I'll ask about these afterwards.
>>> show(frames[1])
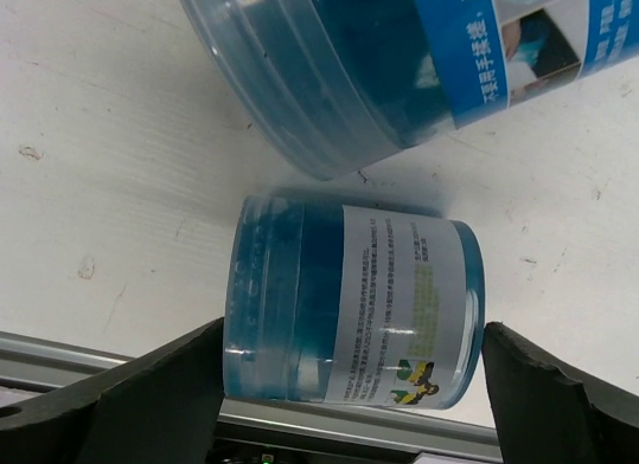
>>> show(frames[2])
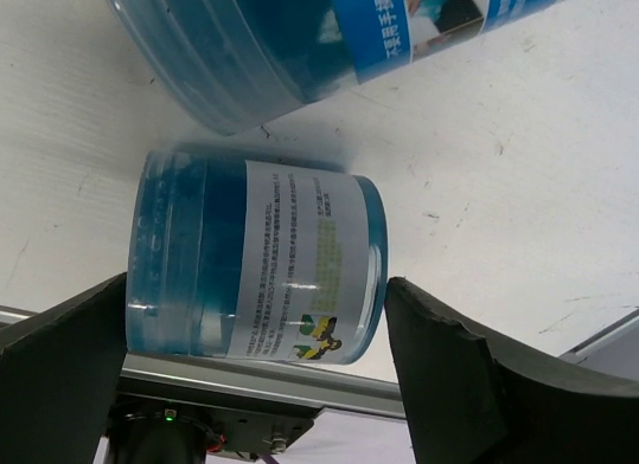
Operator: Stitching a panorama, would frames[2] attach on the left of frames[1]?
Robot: no
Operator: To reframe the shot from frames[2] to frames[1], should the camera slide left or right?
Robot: left
